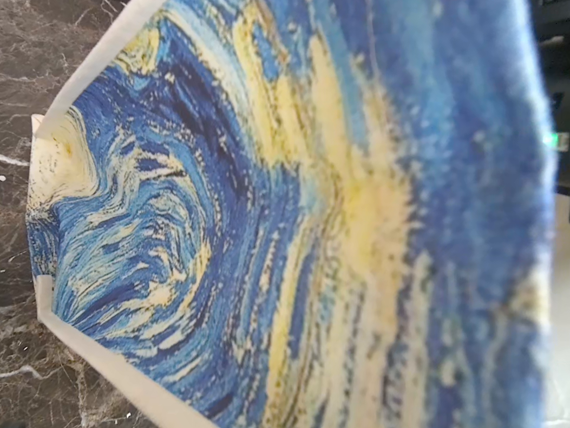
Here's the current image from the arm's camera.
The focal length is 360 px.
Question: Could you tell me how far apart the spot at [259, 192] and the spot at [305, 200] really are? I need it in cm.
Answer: 1.6

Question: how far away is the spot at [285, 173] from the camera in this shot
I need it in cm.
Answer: 9.0

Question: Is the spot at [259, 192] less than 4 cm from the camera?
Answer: no

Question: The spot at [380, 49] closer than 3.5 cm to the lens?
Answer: no

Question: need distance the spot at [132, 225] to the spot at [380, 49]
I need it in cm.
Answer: 11.7

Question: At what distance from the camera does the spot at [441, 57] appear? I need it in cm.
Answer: 6.8

